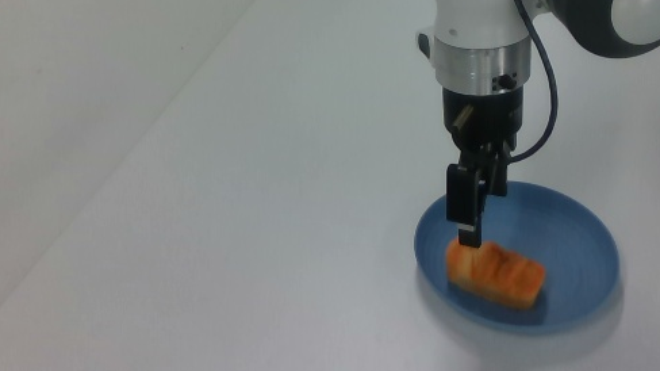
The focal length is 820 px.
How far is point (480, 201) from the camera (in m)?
0.788
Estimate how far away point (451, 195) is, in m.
0.769
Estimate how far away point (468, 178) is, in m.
0.754
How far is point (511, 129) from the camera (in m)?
0.767
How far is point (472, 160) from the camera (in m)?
0.777
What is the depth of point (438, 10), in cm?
73.6
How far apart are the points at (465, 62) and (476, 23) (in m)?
0.038
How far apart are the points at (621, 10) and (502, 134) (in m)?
0.186
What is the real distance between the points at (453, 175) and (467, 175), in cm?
1.2
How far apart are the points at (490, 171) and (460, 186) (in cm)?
4.6
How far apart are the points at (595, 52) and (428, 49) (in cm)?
18.0
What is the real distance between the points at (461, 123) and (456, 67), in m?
0.063
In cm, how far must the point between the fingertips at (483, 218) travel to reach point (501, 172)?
5.3
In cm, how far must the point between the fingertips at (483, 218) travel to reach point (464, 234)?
6.1
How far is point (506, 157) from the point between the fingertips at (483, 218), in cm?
7.0
